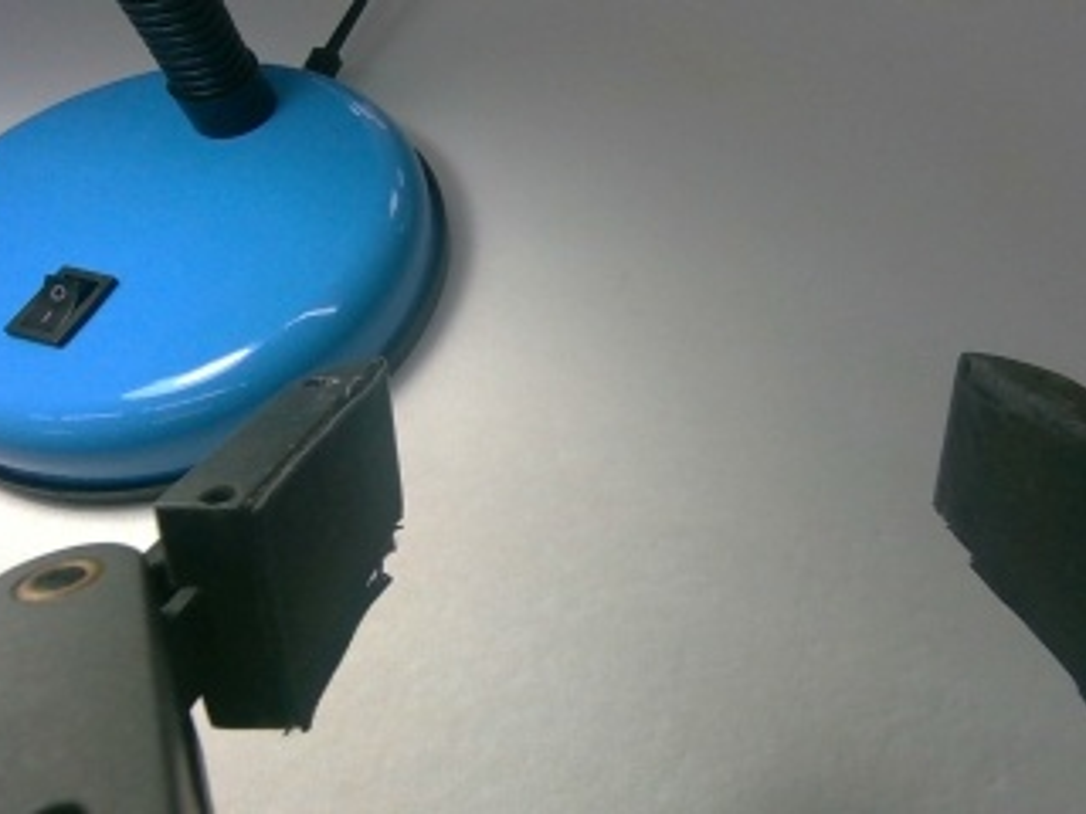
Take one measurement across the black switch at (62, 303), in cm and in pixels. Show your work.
True size ≈ 2.0 cm
Endpoints: (31, 340), (88, 273)
Apparent size = sqrt((88 - 31)^2 + (340 - 273)^2) = 88 px
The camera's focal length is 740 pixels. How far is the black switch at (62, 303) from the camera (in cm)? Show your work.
Distance = focal length * true size / apparent size = 740 * 2.0 / 88 = 16.8 cm
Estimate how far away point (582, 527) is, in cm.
16.5
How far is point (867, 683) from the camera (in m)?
0.146
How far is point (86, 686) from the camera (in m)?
0.052
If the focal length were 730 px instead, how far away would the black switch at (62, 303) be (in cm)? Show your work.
Distance = focal length * true size / apparent size = 730 * 2.0 / 88 = 16.6 cm
